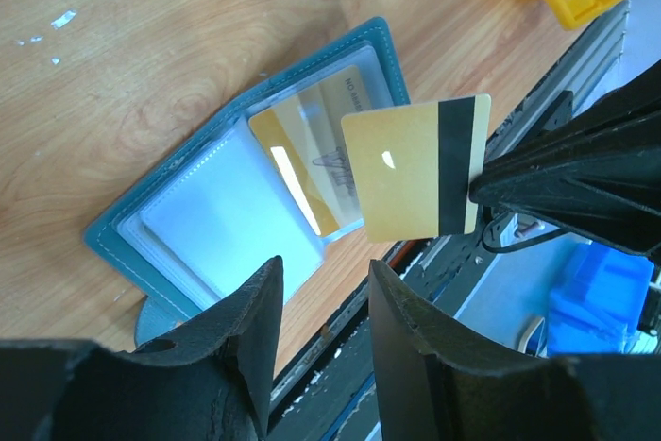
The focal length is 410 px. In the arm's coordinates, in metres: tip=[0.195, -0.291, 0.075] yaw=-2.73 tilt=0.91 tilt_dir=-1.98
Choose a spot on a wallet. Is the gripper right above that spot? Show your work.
Wallet: at (247, 199)
Going straight down, the gripper lands at: (243, 227)
Error right in the picture ≈ 0.002 m
Error up in the picture ≈ 0.014 m
Picture right, in the arm's axes = (cos(yaw), sin(yaw)) = (cos(-2.73), sin(-2.73)) = (-0.916, -0.400)
Picture up, in the arm's axes = (-sin(yaw), cos(yaw)) = (0.400, -0.916)
Move = error right · picture right + error up · picture up = 0.002 · (-0.916, -0.400) + 0.014 · (0.400, -0.916) = (0.004, -0.014) m
Target = tip + move = (0.195, -0.291) + (0.004, -0.014) = (0.199, -0.305) m
Distance to move = √(0.004² + (-0.014)²) = 0.015 m
Lined up (within 0.02 m)? 0.015 < 0.02, so yes
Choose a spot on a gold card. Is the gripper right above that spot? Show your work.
Gold card: at (296, 128)
Going straight down, the gripper lands at: (243, 227)
Error right in the picture ≈ 0.026 m
Error up in the picture ≈ 0.043 m
Picture right, in the arm's axes = (cos(yaw), sin(yaw)) = (cos(-2.73), sin(-2.73)) = (-0.916, -0.400)
Picture up, in the arm's axes = (-sin(yaw), cos(yaw)) = (0.400, -0.916)
Move = error right · picture right + error up · picture up = 0.026 · (-0.916, -0.400) + 0.043 · (0.400, -0.916) = (-0.007, -0.050) m
Target = tip + move = (0.195, -0.291) + (-0.007, -0.050) = (0.188, -0.341) m
Distance to move = √((-0.007)² + (-0.050)²) = 0.050 m
Lined up (within 0.02 m)? 0.050 ≥ 0.02, so no
